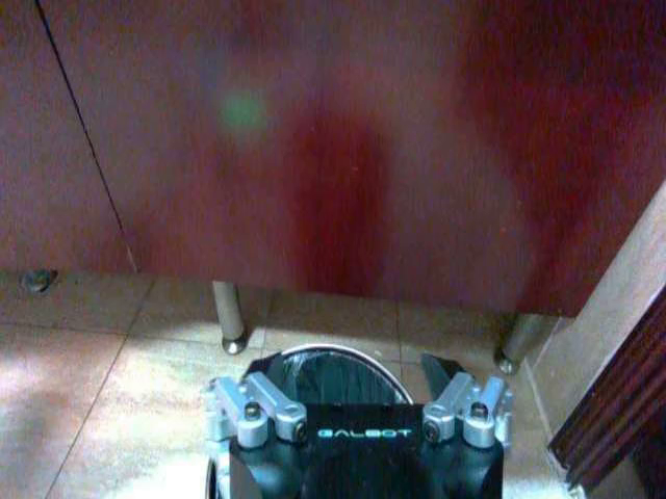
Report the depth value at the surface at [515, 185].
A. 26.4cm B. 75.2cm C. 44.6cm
C.
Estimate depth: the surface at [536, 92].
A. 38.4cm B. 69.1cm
A.
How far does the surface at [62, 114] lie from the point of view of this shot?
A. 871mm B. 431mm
B.
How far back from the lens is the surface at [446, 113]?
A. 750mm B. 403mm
B.
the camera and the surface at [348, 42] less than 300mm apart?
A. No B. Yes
A.
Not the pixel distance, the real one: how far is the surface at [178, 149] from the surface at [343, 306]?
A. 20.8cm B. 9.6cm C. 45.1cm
C.
